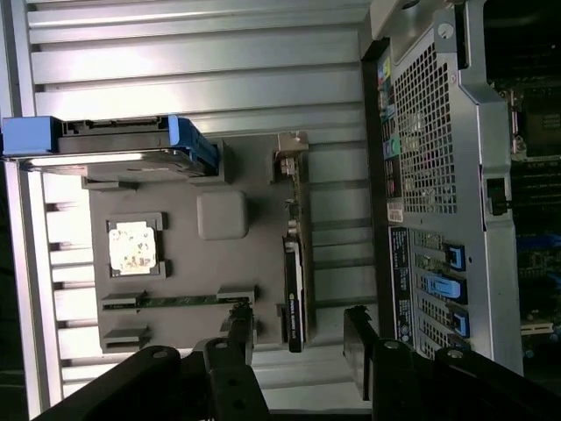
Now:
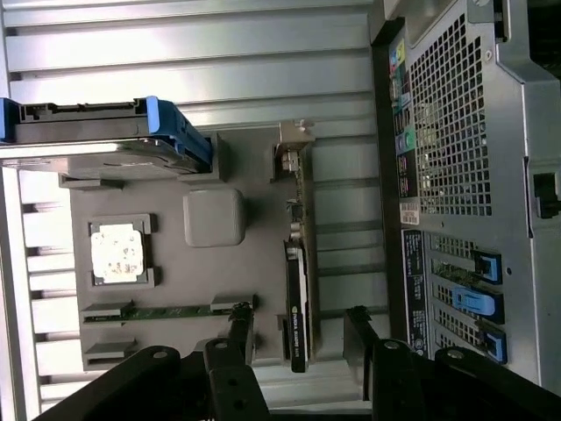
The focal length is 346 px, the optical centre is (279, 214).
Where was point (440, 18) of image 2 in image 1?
[417, 43]
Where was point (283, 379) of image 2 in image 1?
[281, 363]
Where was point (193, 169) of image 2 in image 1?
[201, 173]
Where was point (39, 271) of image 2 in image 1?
[61, 264]
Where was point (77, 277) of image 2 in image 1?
[96, 270]
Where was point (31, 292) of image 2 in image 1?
[53, 283]
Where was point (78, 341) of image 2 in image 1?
[96, 328]
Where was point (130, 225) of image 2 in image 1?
[143, 223]
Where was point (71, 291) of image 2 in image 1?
[90, 283]
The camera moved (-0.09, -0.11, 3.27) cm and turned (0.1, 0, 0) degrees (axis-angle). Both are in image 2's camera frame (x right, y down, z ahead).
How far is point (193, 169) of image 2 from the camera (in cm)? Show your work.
In image 1: (201, 173)
Lens distortion: small
Corrected for the turn = (201, 173) rotated by (-0.1, 0, 0) degrees = (201, 174)
Shift in x = 201 - 193 = 8 px, too small to triangulate
Depth by eye ≈ 25.6 cm
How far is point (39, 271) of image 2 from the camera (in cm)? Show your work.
In image 1: (61, 264)
Lens distortion: small
Corrected for the turn = (61, 264) rotated by (-0.1, 0, 0) degrees = (61, 265)
Shift in x = 61 - 39 = 22 px
Pixels from centre = 61 - 279 = -218 px
Depth = (focal length · move right - pixels from centre · move ahead) / shift = (346 · (-0.09) - (-218) · 3.27) / 22 = (-31.14 - (-712.86)) / 22 = 681.72 / 22 = 31.0 cm
